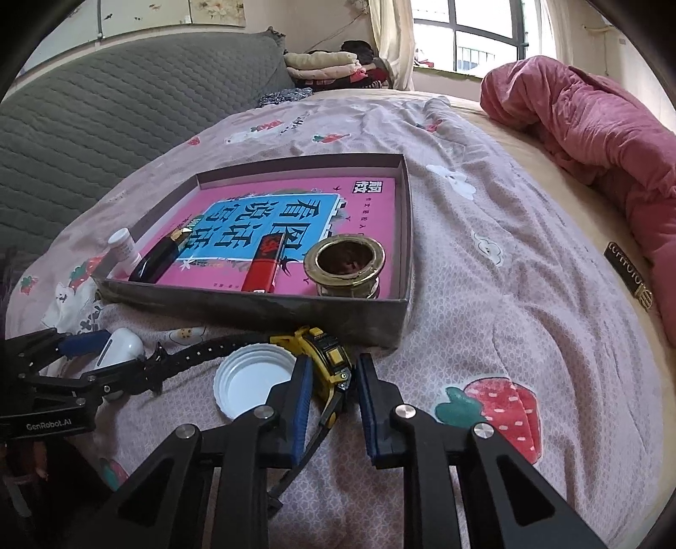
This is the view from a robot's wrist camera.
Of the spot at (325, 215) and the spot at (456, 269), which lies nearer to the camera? The spot at (456, 269) is closest.
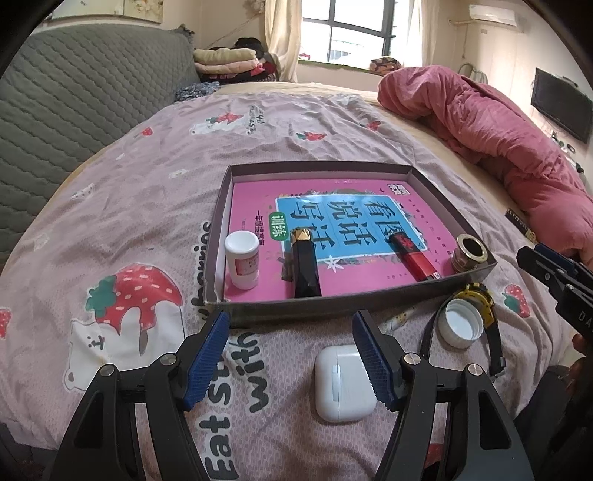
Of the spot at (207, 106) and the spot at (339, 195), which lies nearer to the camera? The spot at (339, 195) is closest.
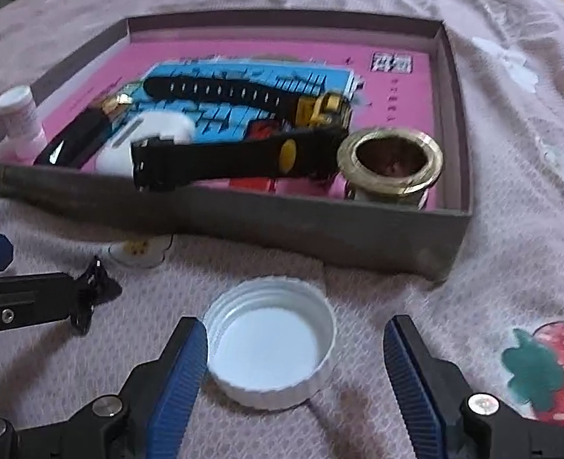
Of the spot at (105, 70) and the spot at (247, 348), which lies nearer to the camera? The spot at (247, 348) is closest.
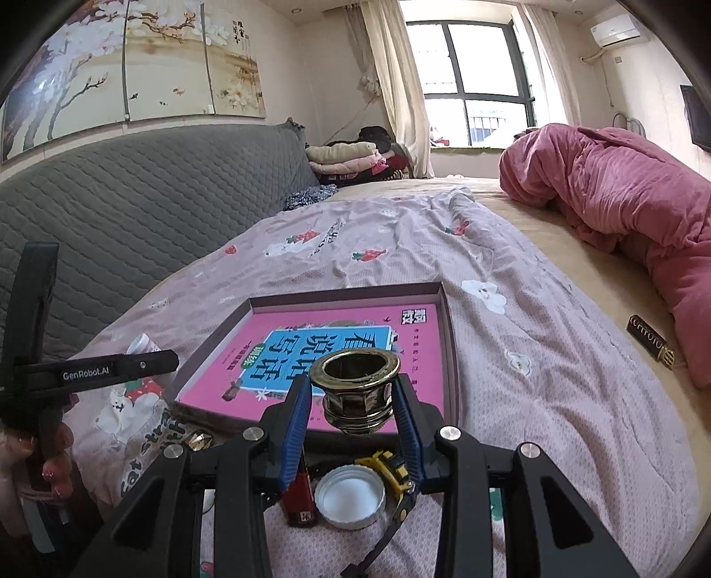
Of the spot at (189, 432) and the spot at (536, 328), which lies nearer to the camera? The spot at (189, 432) is closest.
